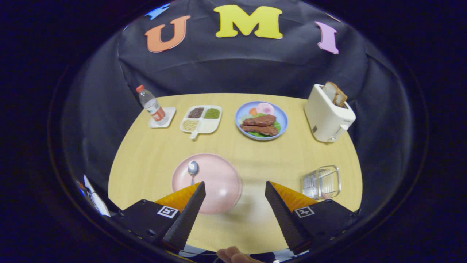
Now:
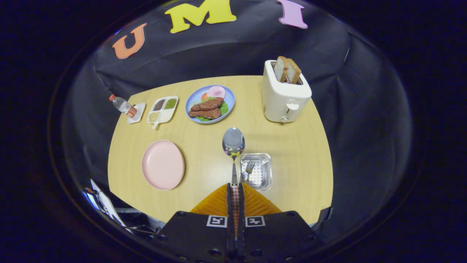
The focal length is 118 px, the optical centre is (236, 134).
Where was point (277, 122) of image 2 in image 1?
[323, 142]
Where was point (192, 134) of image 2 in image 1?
[245, 150]
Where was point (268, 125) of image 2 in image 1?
[317, 145]
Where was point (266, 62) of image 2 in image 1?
[315, 85]
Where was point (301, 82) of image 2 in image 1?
[346, 107]
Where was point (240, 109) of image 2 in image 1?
[290, 128]
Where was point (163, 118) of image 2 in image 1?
[204, 128]
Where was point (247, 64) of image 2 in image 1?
[284, 85]
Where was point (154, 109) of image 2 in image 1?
[190, 116]
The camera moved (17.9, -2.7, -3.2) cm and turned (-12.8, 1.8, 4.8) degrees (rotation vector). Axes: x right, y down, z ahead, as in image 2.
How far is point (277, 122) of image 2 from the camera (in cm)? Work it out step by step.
Same point in image 1: (323, 142)
Lens distortion: too large to triangulate
Depth by eye: about 41.6 cm
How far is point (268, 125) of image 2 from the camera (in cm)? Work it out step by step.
Same point in image 1: (317, 145)
Lens distortion: too large to triangulate
Depth by eye: about 41.2 cm
